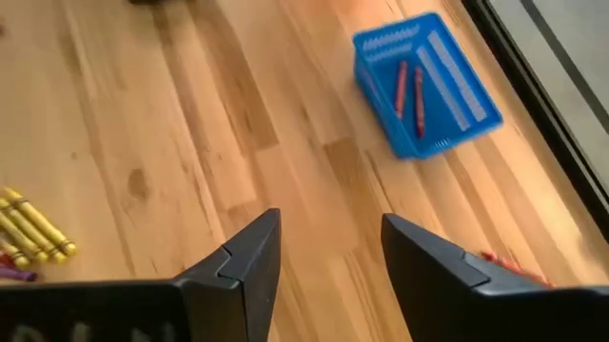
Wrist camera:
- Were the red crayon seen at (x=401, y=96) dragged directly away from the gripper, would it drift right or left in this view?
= right
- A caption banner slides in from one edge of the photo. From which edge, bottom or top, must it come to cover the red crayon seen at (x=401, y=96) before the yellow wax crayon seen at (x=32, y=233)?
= top
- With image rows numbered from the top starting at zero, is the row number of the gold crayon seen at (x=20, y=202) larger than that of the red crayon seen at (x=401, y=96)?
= yes
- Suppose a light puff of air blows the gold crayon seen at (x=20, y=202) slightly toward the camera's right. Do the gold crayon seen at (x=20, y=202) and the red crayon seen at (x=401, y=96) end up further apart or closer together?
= closer together
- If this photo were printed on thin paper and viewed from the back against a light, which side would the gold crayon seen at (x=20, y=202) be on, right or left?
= right
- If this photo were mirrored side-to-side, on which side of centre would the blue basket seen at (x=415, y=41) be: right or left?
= left
